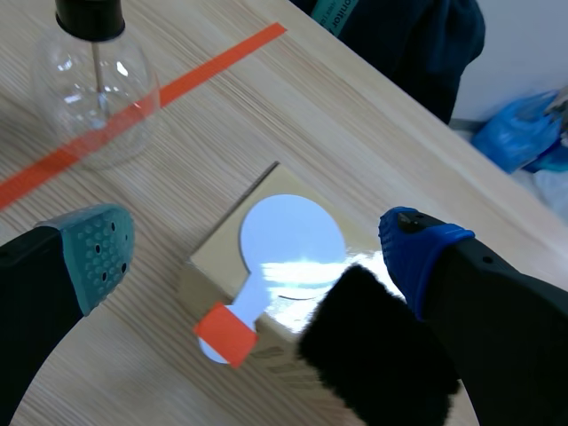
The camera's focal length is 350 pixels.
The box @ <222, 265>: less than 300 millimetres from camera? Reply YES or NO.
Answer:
YES.
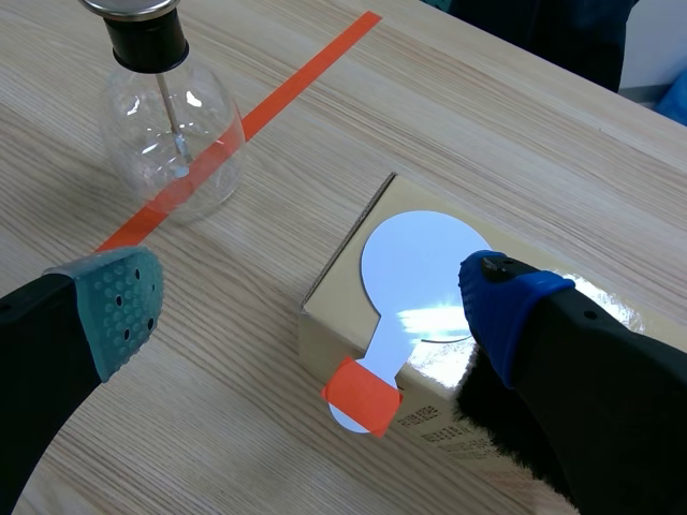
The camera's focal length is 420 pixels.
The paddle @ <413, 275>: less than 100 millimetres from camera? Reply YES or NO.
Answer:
NO.
